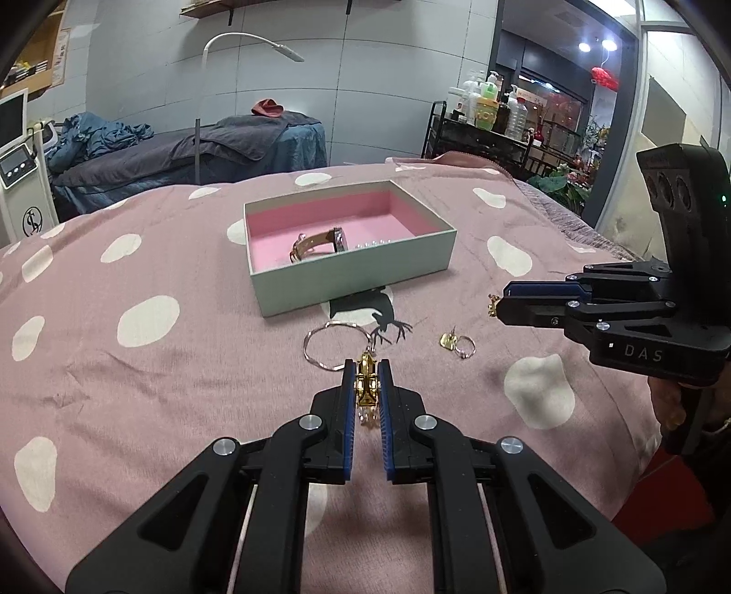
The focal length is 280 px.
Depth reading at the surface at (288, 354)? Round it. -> 21 centimeters.
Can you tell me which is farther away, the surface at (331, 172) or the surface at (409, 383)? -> The surface at (331, 172).
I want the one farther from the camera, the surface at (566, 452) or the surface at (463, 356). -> The surface at (463, 356).
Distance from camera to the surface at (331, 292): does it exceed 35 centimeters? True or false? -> False.
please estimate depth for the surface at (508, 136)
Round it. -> 83 centimeters.
